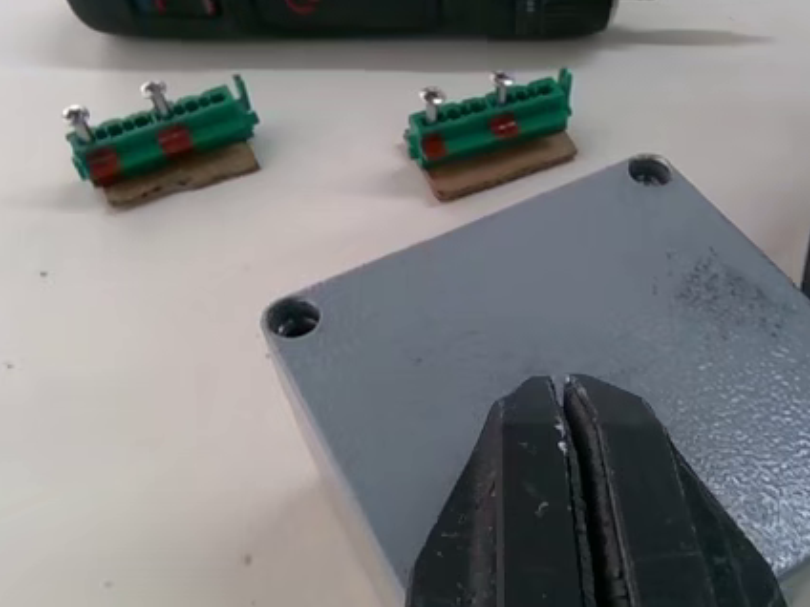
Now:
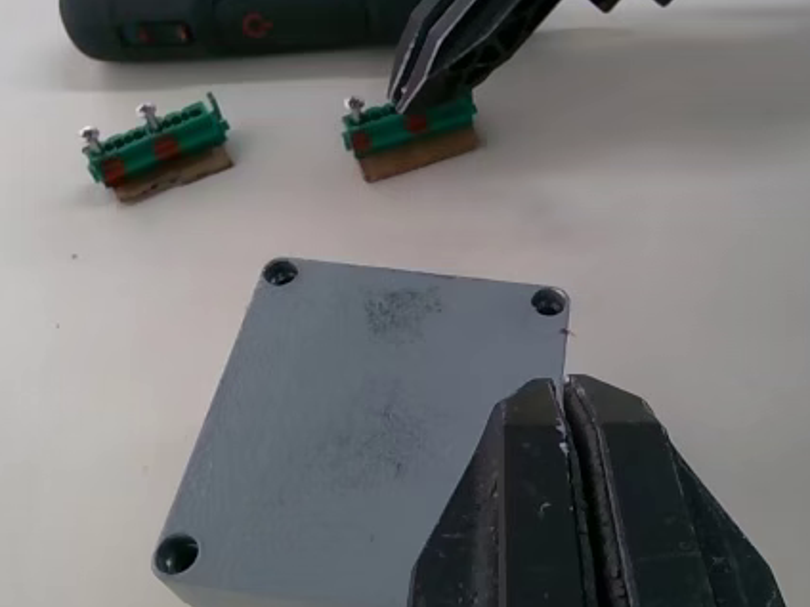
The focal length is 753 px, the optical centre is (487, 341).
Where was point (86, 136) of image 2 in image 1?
[72, 117]
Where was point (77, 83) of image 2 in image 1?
[73, 59]
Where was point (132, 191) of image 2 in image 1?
[128, 194]
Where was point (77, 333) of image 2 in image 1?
[35, 378]
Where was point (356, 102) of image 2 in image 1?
[430, 93]
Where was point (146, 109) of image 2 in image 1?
[153, 88]
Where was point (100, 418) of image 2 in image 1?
[52, 507]
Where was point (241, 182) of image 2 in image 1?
[269, 190]
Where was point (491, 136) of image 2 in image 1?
[591, 145]
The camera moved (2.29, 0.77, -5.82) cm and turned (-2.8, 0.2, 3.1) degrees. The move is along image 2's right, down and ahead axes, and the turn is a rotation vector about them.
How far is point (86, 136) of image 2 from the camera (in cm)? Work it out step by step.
Match in image 1: (72, 117)
Lens distortion: small
With the camera's turn undone = (72, 117) rotated by (2.8, -0.2, -3.1) degrees = (49, 99)
Shift in x = 49 - 86 = -37 px
Pixels from centre = 49 - 487 = -438 px
Depth = (focal length * move right - pixels from centre * move ahead) / shift = (753 * 2.29 - (-438) * (-5.82)) / (-37) = (1724.37 - 2549.16) / (-37) = -824.79 / (-37) = 22.3 cm
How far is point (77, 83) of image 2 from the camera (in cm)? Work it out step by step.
Match in image 1: (73, 59)
Lens distortion: small
With the camera's turn undone = (73, 59) rotated by (2.8, -0.2, -3.1) degrees = (46, 39)
Shift in y = 39 - 83 = -44 px
Pixels from centre = 39 - 341 = -302 px
Depth = (focal length * move down - pixels from centre * move ahead) / shift = (753 * 0.77 - (-302) * (-5.82)) / (-44) = (579.81 - 1757.64) / (-44) = -1177.83 / (-44) = 26.8 cm
